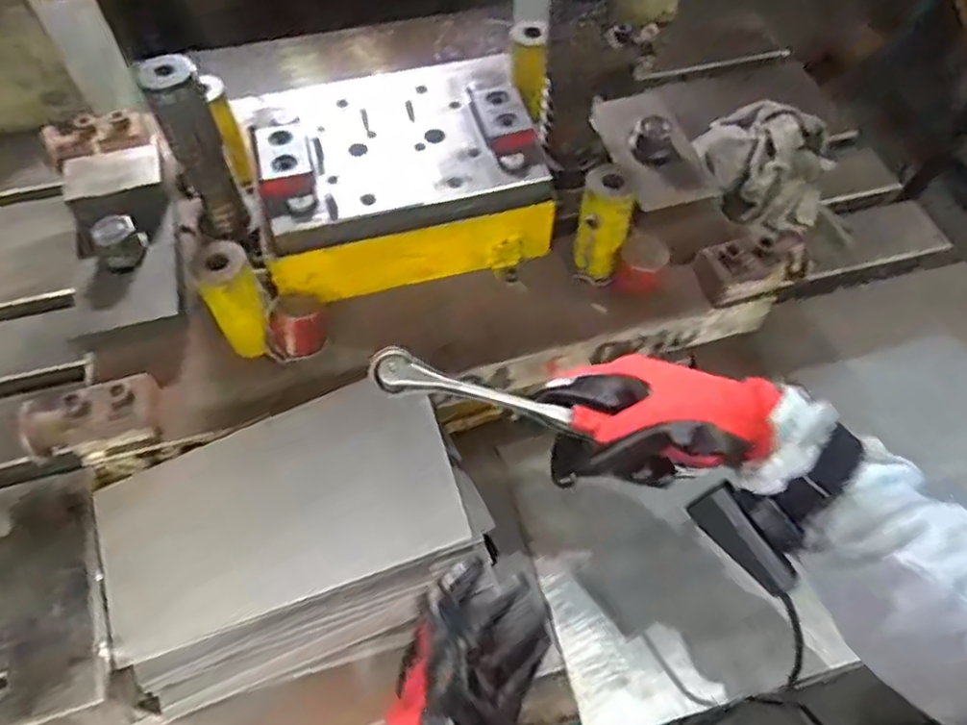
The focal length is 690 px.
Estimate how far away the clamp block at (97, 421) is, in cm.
49.9
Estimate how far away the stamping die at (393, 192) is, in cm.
59.6
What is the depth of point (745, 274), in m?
0.558
